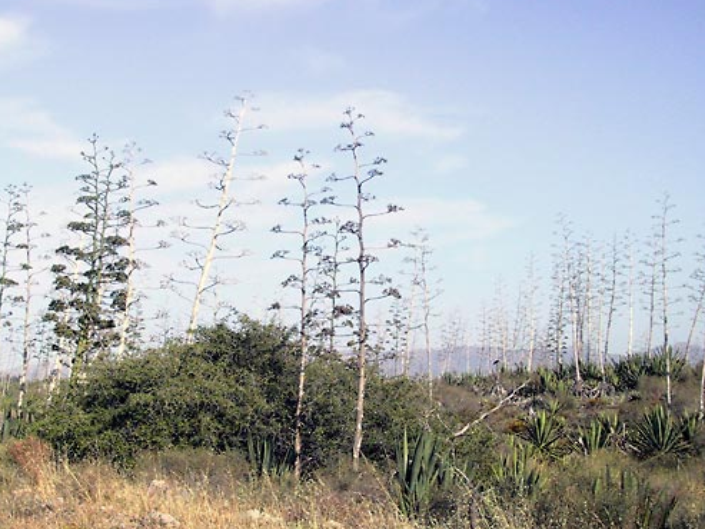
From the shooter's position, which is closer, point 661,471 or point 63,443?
point 63,443

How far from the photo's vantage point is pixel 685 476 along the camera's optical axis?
1717 centimetres

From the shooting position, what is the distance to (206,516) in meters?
9.27

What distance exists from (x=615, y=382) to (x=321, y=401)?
2068 centimetres

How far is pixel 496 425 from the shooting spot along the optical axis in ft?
75.4

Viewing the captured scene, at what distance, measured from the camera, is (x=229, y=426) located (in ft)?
50.2

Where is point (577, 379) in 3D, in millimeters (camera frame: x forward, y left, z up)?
(32071, -9446, -4852)

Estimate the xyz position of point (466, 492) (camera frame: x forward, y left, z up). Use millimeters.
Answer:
(8928, -1341, -2676)

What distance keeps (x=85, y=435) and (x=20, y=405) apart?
25.8ft

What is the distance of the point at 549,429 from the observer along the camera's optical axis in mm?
19823

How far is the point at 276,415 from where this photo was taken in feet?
51.7

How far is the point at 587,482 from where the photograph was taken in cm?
1059

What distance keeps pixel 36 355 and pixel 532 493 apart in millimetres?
34109

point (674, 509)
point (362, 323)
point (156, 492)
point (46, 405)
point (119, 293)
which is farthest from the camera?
point (119, 293)

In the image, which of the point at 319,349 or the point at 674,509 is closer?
the point at 674,509

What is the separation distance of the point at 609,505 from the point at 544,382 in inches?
930

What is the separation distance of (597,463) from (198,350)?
31.4ft

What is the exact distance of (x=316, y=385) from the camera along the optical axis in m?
15.9

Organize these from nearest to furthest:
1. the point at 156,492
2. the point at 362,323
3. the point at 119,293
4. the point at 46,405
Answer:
the point at 156,492 → the point at 362,323 → the point at 46,405 → the point at 119,293

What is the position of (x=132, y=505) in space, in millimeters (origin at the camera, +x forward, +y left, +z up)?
(10392, 3014, -3300)

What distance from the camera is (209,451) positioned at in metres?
14.7

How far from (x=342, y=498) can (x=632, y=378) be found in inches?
933
